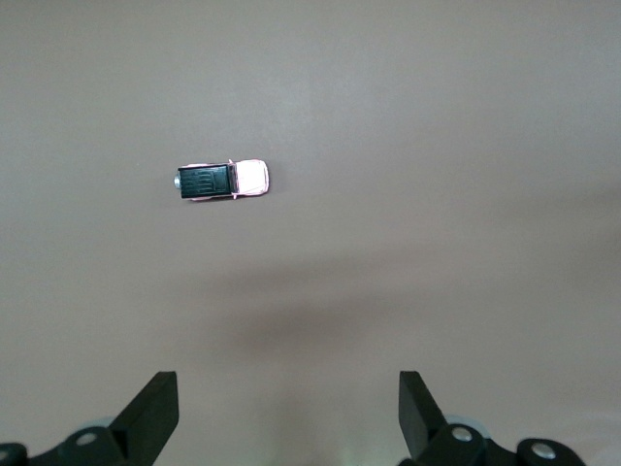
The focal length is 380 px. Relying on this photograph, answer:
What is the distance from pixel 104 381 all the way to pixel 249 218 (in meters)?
0.365

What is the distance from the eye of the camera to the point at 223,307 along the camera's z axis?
0.606m

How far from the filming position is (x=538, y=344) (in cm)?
63.9

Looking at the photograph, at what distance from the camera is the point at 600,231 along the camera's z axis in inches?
24.05

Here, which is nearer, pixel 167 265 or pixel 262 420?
pixel 167 265

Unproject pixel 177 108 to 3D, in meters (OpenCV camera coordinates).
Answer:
(-0.202, -0.191, 0.554)

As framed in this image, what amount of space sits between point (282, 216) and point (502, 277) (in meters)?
0.373

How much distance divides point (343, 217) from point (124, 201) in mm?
338

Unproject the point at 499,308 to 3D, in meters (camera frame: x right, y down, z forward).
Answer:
(0.310, 0.119, 0.625)

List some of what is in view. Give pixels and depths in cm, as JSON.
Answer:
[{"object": "jeep", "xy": [224, 181], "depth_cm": 52.9}]

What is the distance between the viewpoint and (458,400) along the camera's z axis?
648 mm

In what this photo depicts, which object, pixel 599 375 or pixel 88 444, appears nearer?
pixel 88 444

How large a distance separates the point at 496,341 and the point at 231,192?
50.0 cm

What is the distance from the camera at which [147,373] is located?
0.618 meters

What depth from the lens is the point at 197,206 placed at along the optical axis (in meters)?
0.579

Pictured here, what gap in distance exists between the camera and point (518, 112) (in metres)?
0.575

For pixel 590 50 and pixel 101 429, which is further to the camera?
pixel 590 50

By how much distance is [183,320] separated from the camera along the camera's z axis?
0.607 meters
